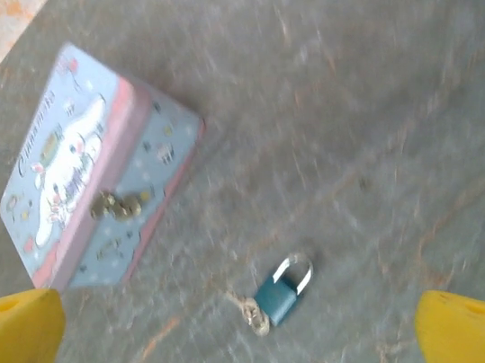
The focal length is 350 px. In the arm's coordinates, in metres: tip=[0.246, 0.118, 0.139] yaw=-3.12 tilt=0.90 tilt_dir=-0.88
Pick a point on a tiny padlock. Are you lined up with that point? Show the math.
Tiny padlock: pixel (282, 290)
Spot straight below the gripper: (383, 276)
Offset right in the image ≈ -0.057 m
Offset up in the image ≈ -0.010 m
Image right, in the arm's axes = (cos(yaw), sin(yaw)) = (cos(-3.12), sin(-3.12)) = (-1.000, -0.022)
Image up, in the arm's axes = (-sin(yaw), cos(yaw)) = (0.022, -1.000)
Move = offset right × image right + offset up × image up = -0.057 × (-1.000, -0.022) + (-0.010) × (0.022, -1.000) = (0.057, 0.011) m
Target = tip + move = (0.246, 0.118) + (0.057, 0.011) = (0.303, 0.129) m
Distance to move = √(0.057² + 0.011²) = 0.058 m
Lined up (within 0.02 m)? 0.058 ≥ 0.02, so no
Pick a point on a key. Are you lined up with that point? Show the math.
Key: pixel (253, 315)
Spot straight below the gripper: (383, 276)
Offset right in the image ≈ -0.087 m
Offset up in the image ≈ -0.029 m
Image right, in the arm's axes = (cos(yaw), sin(yaw)) = (cos(-3.12), sin(-3.12)) = (-1.000, -0.022)
Image up, in the arm's axes = (-sin(yaw), cos(yaw)) = (0.022, -1.000)
Move = offset right × image right + offset up × image up = -0.087 × (-1.000, -0.022) + (-0.029) × (0.022, -1.000) = (0.086, 0.031) m
Target = tip + move = (0.246, 0.118) + (0.086, 0.031) = (0.332, 0.149) m
Distance to move = √(0.086² + 0.031²) = 0.091 m
Lined up (within 0.02 m)? 0.091 ≥ 0.02, so no
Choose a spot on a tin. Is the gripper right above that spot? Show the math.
Tin: pixel (83, 169)
Spot straight below the gripper: (383, 276)
Offset right in the image ≈ -0.178 m
Offset up in the image ≈ 0.072 m
Image right, in the arm's axes = (cos(yaw), sin(yaw)) = (cos(-3.12), sin(-3.12)) = (-1.000, -0.022)
Image up, in the arm's axes = (-sin(yaw), cos(yaw)) = (0.022, -1.000)
Move = offset right × image right + offset up × image up = -0.178 × (-1.000, -0.022) + 0.072 × (0.022, -1.000) = (0.180, -0.068) m
Target = tip + move = (0.246, 0.118) + (0.180, -0.068) = (0.426, 0.050) m
Distance to move = √(0.180² + (-0.068)²) = 0.192 m
Lined up (within 0.02 m)? 0.192 ≥ 0.02, so no
